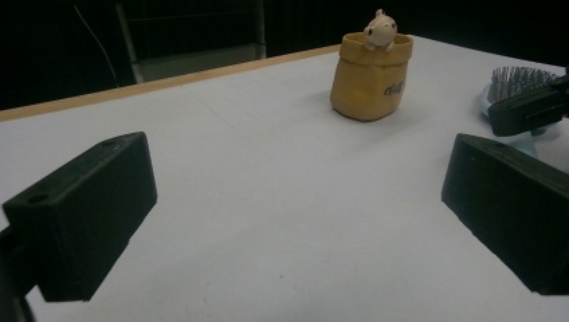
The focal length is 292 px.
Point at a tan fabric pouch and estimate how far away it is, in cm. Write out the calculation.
Pixel: (369, 80)
Endpoints: (337, 68), (403, 81)
Span in the image = sqrt((403 - 337)^2 + (81 - 68)^2) = 67 px
Physical span ≈ 7.2 cm
Depth = focal length * physical span / span in the image = 292 * 7.2 / 67 = 31.4 cm
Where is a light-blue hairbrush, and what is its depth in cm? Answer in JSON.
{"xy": [521, 77], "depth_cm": 31.0}
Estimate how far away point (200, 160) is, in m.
0.256
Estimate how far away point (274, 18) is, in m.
2.137
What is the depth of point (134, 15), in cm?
142.9
